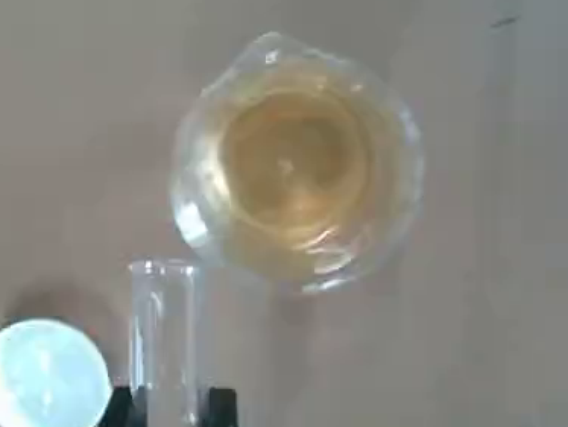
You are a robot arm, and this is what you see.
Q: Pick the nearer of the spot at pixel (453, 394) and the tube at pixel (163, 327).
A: tube at pixel (163, 327)
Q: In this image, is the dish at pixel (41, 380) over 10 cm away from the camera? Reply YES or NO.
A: YES
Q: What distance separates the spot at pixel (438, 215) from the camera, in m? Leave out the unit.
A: 0.293
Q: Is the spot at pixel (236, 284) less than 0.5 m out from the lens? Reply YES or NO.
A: YES
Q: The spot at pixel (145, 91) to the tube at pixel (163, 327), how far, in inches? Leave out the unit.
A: 6.5
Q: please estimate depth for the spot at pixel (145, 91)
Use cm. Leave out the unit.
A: 27.8
